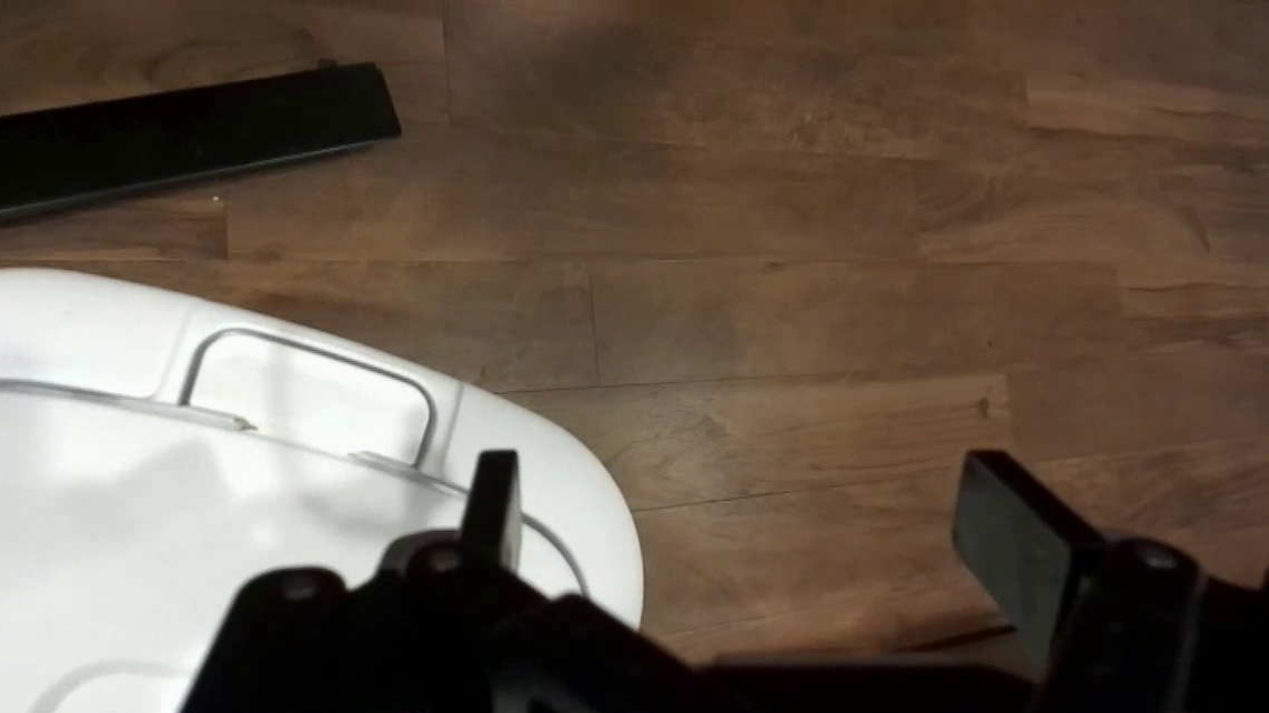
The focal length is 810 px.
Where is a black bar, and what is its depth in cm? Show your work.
Pixel: (131, 149)
Edges: (124, 99), (139, 191)
Span in the image = sqrt((139 - 124)**2 + (191 - 99)**2) = 93 px
Physical span ~ 8.3 cm
Distance = focal length * physical span / span in the image = 810 * 8.3 / 93 = 72.3 cm
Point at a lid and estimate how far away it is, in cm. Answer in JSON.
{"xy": [100, 522], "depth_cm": 26.3}
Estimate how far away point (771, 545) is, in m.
1.03
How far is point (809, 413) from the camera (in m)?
1.07
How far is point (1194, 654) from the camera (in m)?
0.09
